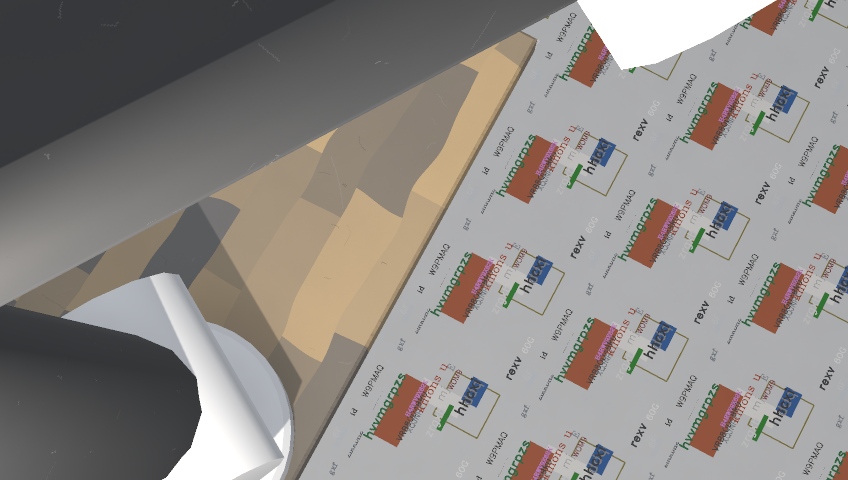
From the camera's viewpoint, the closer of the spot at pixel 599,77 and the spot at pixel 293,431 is the spot at pixel 293,431.
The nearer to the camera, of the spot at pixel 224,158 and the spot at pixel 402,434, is the spot at pixel 224,158.
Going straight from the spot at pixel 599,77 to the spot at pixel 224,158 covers 166.4 cm.
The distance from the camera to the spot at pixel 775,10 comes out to 201.2 cm.
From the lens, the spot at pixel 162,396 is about 72.7 cm away.
